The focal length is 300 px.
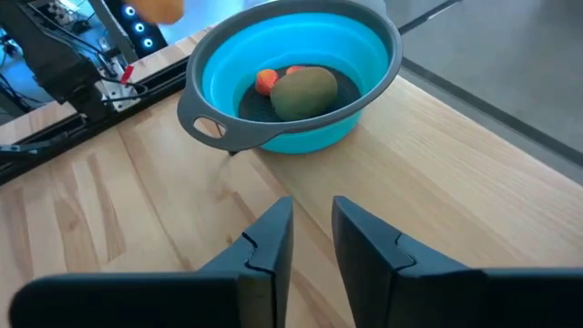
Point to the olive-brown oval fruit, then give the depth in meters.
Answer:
(305,91), 0.288 meters

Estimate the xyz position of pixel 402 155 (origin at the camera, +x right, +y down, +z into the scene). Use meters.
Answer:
(0.109, -0.008, 0.289)

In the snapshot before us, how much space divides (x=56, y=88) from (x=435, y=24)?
233.2 centimetres

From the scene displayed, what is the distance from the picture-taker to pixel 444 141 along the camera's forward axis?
0.959 ft

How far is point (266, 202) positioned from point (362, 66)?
238mm

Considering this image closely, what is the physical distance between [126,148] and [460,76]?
1.867 metres

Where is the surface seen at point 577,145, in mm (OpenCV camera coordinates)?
(1361, -84, 1390)

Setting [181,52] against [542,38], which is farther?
[542,38]

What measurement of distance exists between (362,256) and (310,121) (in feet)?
0.525

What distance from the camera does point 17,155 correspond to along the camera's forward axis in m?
0.526

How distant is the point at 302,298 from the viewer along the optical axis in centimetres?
36.4

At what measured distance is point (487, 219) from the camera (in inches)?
9.53

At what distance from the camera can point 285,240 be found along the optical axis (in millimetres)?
77

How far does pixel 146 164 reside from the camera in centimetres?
52.6

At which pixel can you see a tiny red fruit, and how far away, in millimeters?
(265,81), 337 millimeters

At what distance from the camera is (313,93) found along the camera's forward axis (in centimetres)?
28.8

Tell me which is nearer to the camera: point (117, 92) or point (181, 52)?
point (117, 92)

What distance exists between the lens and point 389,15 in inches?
88.85

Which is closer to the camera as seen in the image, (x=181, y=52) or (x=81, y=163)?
(x=81, y=163)
